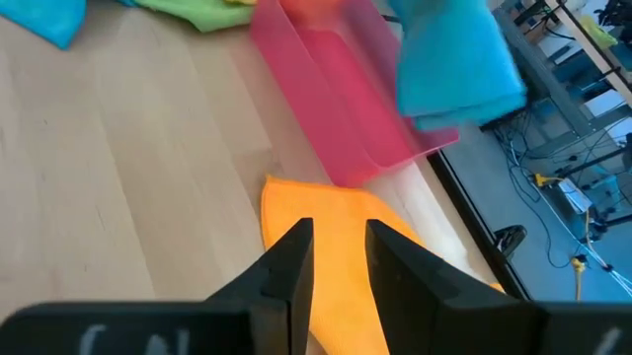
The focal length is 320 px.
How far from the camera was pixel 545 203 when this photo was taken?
2628 millimetres

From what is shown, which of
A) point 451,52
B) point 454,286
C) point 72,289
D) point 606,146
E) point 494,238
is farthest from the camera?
point 606,146

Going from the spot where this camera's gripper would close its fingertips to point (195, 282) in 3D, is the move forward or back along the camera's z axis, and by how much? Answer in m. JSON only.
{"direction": "forward", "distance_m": 0.125}

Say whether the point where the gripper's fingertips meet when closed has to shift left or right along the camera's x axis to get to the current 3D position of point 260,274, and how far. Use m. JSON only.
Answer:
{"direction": "left", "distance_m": 0.022}

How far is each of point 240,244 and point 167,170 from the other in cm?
8.5

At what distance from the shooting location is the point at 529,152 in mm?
2802

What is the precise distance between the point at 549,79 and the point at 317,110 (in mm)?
2836

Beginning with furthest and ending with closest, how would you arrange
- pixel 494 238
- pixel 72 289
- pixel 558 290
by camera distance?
1. pixel 558 290
2. pixel 494 238
3. pixel 72 289

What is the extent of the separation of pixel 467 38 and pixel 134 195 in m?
0.294

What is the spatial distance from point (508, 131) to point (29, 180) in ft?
10.544

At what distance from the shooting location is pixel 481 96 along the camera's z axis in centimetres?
26.6

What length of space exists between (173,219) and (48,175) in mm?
86

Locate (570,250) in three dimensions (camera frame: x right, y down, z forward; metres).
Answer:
(1.970, 0.580, 2.462)

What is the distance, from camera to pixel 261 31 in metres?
0.376

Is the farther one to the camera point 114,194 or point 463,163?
point 463,163

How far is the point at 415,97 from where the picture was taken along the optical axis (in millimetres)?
301

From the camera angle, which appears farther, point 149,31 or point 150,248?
point 149,31

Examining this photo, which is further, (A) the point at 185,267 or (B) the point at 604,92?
(B) the point at 604,92

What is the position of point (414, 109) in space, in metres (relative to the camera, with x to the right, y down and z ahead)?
(0.093, -0.063, 0.304)

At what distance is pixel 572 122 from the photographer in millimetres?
2417

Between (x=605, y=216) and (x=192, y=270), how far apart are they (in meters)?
3.762

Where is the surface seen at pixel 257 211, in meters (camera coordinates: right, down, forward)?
(-0.054, 0.031, 0.288)

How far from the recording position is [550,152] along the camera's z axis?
276.5 centimetres

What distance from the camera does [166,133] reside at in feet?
0.906

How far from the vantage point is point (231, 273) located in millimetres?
250

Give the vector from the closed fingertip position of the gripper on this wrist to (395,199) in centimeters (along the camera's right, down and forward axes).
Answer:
(8.5, 1.0, 28.1)

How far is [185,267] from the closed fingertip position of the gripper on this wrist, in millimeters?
173
